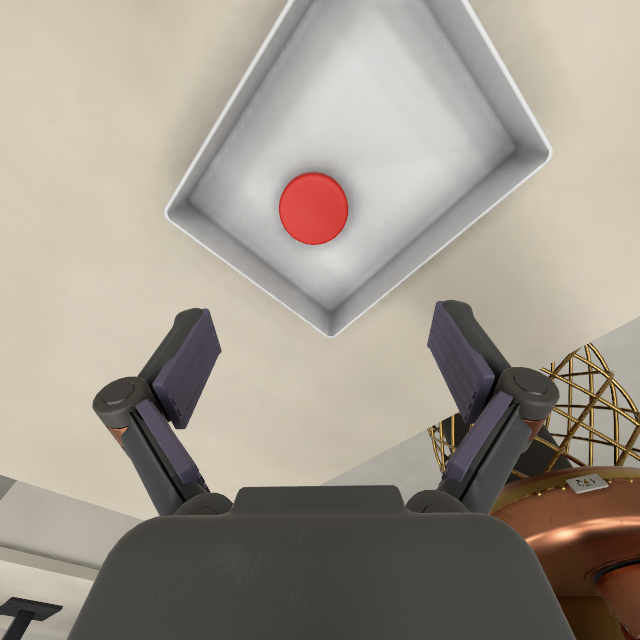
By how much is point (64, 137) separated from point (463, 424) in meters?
0.995

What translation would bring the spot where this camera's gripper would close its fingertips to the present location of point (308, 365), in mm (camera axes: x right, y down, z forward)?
(-16, 55, 250)

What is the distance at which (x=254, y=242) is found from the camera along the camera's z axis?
0.289 meters

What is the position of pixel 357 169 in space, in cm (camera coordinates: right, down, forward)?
(3.1, -12.5, 25.1)

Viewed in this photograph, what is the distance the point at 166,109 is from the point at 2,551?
153.7 cm

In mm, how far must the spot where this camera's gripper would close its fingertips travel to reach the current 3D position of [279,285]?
161

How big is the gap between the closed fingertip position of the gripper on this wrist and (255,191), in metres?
0.179

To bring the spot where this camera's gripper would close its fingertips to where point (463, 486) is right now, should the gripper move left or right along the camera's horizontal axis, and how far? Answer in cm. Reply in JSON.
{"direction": "right", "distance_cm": 3.3}

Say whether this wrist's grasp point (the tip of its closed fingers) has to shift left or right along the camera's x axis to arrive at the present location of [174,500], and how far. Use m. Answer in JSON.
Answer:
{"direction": "left", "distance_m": 0.036}

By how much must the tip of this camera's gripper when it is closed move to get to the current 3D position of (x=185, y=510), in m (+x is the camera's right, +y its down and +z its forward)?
(-0.029, 0.038, -0.073)

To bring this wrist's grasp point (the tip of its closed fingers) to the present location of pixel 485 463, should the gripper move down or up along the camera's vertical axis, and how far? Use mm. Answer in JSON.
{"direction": "down", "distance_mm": 31}

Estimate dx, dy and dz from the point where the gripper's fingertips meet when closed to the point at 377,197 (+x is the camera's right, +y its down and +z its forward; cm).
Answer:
(4.9, -10.9, 12.7)

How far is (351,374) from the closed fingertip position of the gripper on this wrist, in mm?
270

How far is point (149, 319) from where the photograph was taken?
1.142ft

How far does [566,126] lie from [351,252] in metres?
0.191

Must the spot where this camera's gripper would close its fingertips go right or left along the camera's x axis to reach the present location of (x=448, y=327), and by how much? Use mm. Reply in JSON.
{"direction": "right", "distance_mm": 48}

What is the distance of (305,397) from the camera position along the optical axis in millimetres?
422

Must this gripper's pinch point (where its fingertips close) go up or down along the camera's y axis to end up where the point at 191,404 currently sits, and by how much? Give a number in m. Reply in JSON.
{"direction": "down", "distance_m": 0.029}

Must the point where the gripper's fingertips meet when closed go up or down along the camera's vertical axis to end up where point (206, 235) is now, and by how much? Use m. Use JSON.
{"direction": "up", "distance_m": 0.073}

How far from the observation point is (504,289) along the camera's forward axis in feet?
1.044
